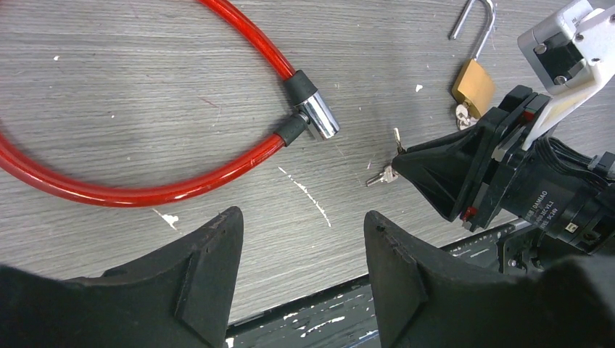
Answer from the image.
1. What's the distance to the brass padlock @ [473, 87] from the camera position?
14.1 inches.
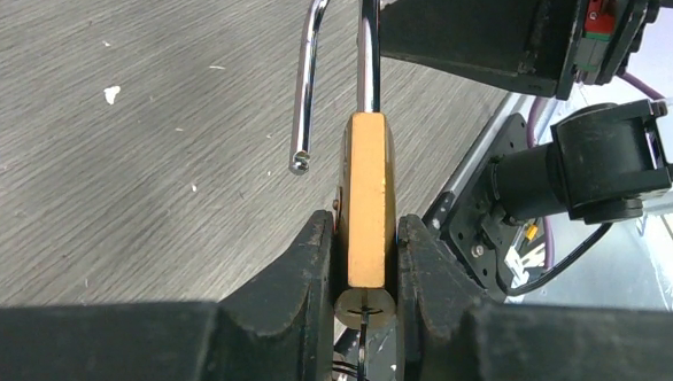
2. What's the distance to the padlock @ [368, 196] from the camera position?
4.6 inches.
